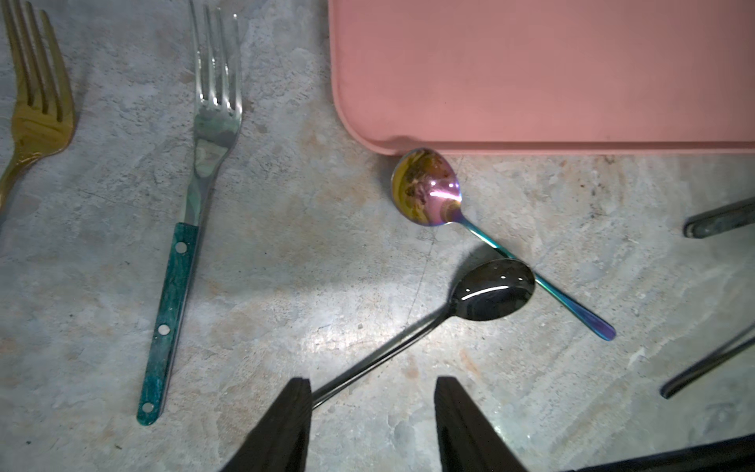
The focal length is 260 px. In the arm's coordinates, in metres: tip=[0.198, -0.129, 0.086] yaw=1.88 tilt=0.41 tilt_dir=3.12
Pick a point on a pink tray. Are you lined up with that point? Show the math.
Pink tray: pixel (457, 76)
Going straight down, the gripper lands at: (356, 310)
Offset right in the image ≈ 0.064 m
Offset up in the image ≈ 0.140 m
Image right, in the arm's axes = (cos(yaw), sin(yaw)) = (cos(1.88), sin(1.88)) = (-0.304, 0.953)
Image up, in the arm's axes = (-sin(yaw), cos(yaw)) = (-0.953, -0.304)
Move = offset right × image right + offset up × image up = 0.064 × (-0.304, 0.953) + 0.140 × (-0.953, -0.304) = (-0.153, 0.018) m
New position = tip + move = (0.198, -0.129) + (-0.153, 0.018) = (0.045, -0.111) m
Length of the move = √((-0.153)² + 0.018²) = 0.154 m
Lined up (within 0.02 m)? 0.154 ≥ 0.02, so no
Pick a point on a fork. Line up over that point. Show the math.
Fork: pixel (216, 107)
Going straight down, the gripper lands at: (356, 310)
Offset right in the image ≈ -0.080 m
Offset up in the image ≈ 0.116 m
Image right, in the arm's axes = (cos(yaw), sin(yaw)) = (cos(1.88), sin(1.88)) = (-0.304, 0.953)
Image up, in the arm's axes = (-sin(yaw), cos(yaw)) = (-0.953, -0.304)
Move = offset right × image right + offset up × image up = -0.080 × (-0.304, 0.953) + 0.116 × (-0.953, -0.304) = (-0.086, -0.112) m
New position = tip + move = (0.198, -0.129) + (-0.086, -0.112) = (0.112, -0.241) m
Length of the move = √((-0.086)² + (-0.112)²) = 0.141 m
Lined up to begin with (within 0.02 m)? 0.141 ≥ 0.02, so no
